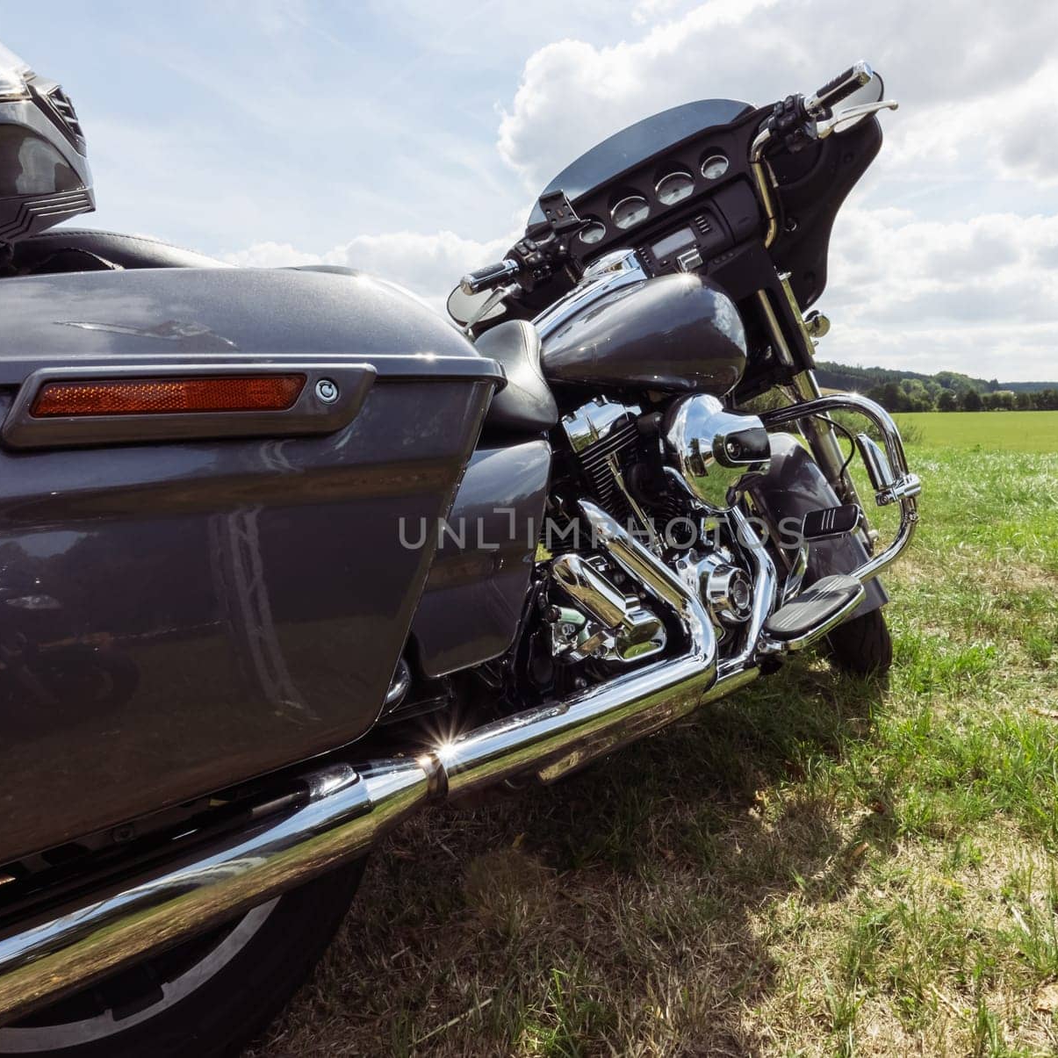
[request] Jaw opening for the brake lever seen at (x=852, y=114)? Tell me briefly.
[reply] About 0.02 m across.
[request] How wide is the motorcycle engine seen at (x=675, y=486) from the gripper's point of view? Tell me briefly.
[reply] Just about 0.38 m.
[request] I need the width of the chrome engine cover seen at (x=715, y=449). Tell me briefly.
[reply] roughly 0.16 m
